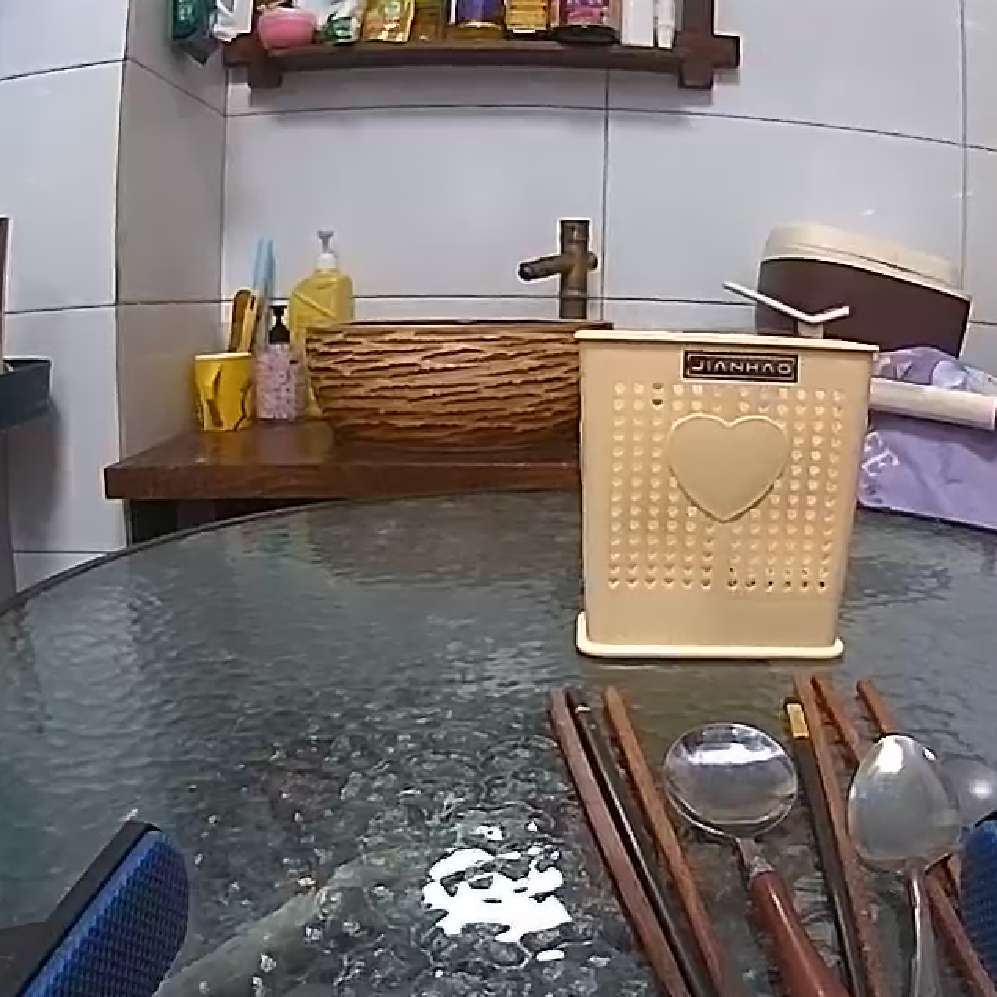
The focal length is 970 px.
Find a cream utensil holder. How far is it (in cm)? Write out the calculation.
Pixel: (713, 496)
Edges: (583, 493), (855, 499)
Size in pixels = sqrt((855 - 583)^2 + (499 - 493)^2) = 272 px
Actual size ≈ 13.1 cm
Depth = focal length * actual size / size in pixels = 970 * 13.1 / 272 = 46.7 cm
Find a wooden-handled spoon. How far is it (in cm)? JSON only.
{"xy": [776, 905], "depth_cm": 25.5}
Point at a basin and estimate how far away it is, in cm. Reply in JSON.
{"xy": [438, 387], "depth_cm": 103.7}
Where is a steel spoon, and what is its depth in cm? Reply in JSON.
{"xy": [913, 905], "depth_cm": 26.2}
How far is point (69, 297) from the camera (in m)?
1.008
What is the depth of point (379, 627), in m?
0.509
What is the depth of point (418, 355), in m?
1.024
